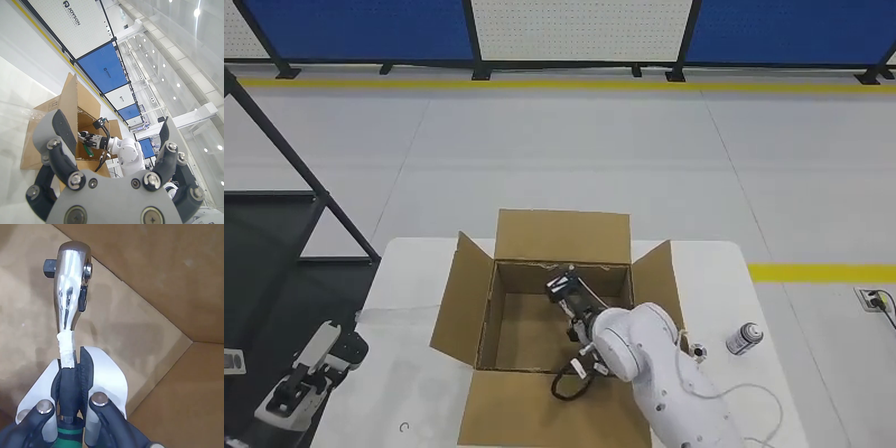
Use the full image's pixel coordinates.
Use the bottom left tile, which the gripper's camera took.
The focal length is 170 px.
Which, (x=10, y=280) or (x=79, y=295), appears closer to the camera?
(x=79, y=295)

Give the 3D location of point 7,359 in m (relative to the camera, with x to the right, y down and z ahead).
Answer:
(-0.128, 0.030, 0.195)

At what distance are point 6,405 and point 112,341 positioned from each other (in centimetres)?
15.8

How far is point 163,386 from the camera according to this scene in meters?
0.220

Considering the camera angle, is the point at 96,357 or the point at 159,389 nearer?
the point at 96,357

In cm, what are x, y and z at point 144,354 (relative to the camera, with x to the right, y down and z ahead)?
(3.9, 2.6, 22.6)

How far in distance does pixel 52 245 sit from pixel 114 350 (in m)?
0.142

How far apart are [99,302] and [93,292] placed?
13mm

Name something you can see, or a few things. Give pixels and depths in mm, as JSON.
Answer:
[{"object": "ratchet wrench", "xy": [70, 280], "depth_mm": 99}]

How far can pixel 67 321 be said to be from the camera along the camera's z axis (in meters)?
0.102

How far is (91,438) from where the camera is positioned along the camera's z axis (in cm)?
8.4

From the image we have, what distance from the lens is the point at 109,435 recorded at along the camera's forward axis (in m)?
0.072

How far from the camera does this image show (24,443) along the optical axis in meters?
0.061

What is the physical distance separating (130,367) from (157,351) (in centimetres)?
3.9

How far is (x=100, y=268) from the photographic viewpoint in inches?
8.09

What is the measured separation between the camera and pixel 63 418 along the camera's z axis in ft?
0.318

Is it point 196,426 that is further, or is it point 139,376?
point 139,376

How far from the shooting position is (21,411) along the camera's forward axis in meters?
0.077
